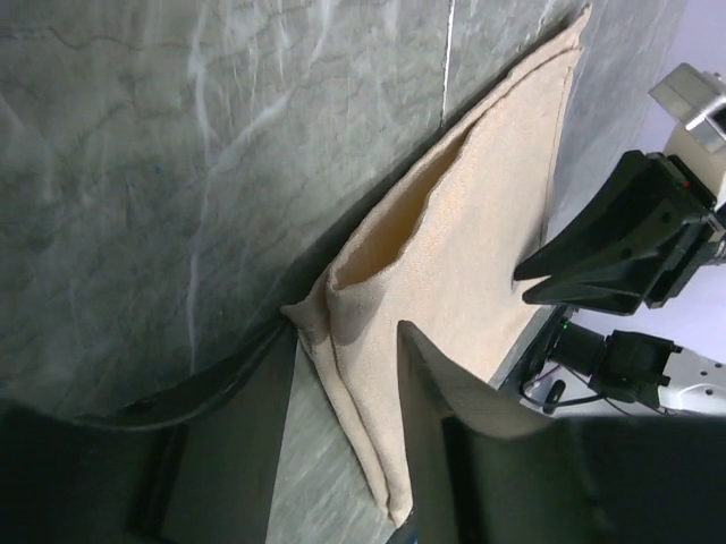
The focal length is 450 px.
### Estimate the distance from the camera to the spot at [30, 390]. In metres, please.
About 0.092 metres.

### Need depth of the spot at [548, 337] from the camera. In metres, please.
The spot at [548, 337] sits about 0.597 metres away.

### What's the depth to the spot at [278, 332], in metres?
About 0.127 metres.

